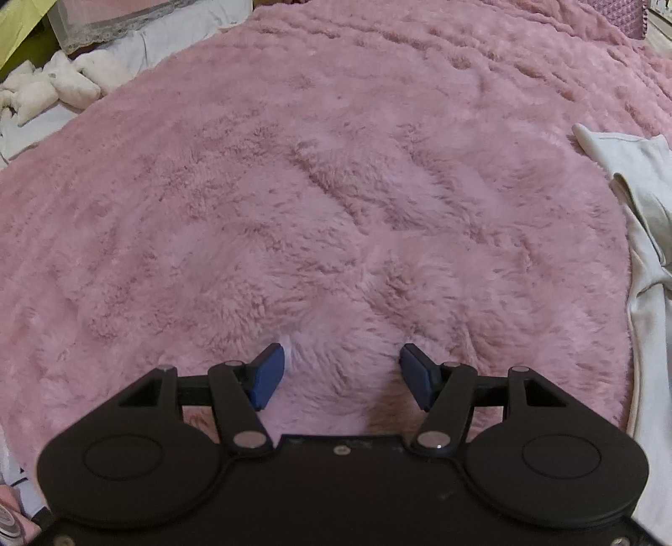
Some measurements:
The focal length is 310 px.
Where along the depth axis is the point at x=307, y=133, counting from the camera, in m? 0.273
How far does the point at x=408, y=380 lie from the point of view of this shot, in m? 0.125
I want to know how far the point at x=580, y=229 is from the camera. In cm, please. 19.0
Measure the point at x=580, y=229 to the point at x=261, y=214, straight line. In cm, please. 24.6
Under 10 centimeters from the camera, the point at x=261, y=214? nope
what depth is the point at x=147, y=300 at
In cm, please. 18.8
